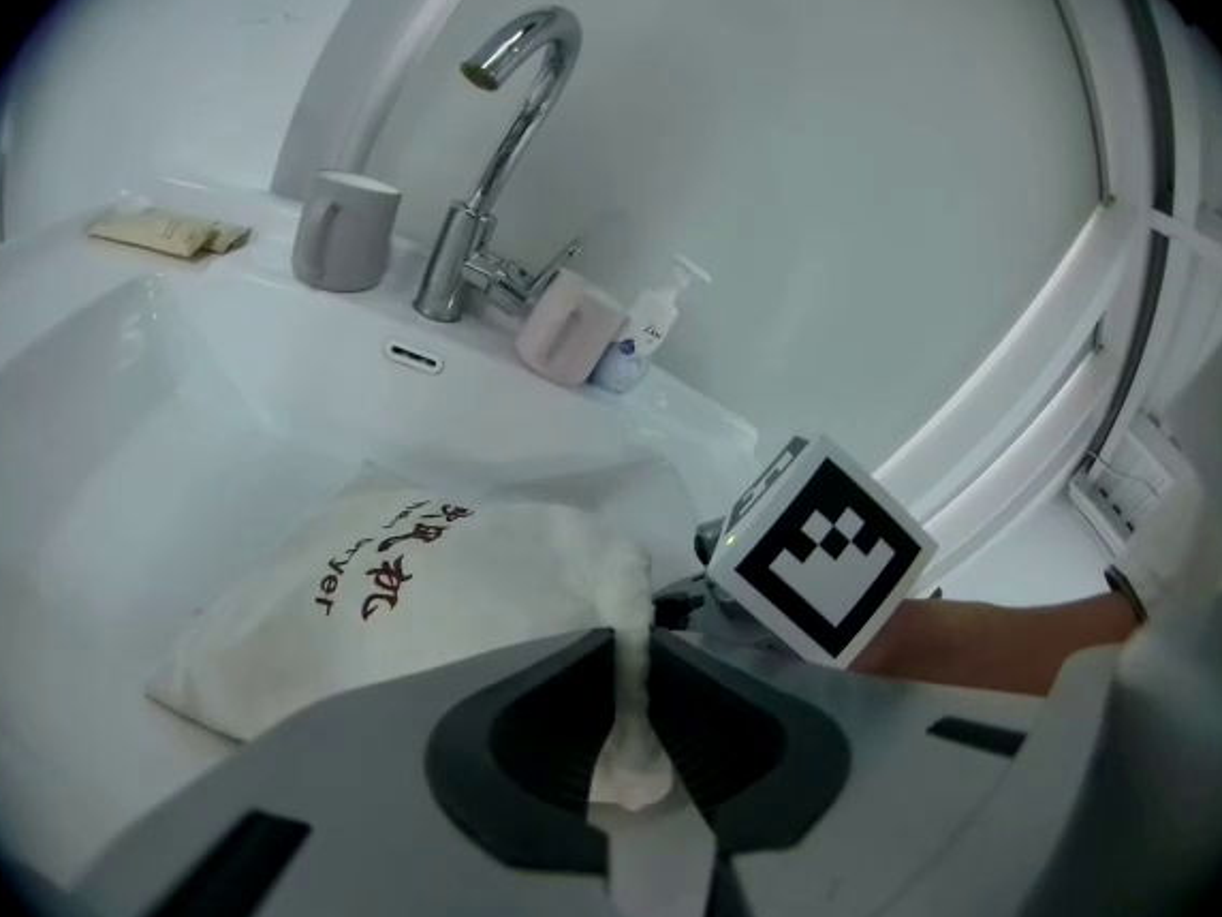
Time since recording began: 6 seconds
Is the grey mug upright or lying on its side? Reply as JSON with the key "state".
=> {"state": "upright"}
How broad is the pink cup @ <571, 330>? Answer in a sentence.
=> From the image, the width of the pink cup @ <571, 330> is estimated at 3.1 inches.
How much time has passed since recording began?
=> 6 seconds have passed since recording began.
distance from camera to the pink cup @ <571, 330>? Answer in a sentence.
=> The scene depth at the pink cup @ <571, 330> is 10.8 inches.
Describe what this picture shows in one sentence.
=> A gripper holds the cord of a white drawstring bag lying in a white sink, with a chrome faucet, two mugs and a pump bottle along the back edge.
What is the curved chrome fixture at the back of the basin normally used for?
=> It is a faucet, used to supply running water.
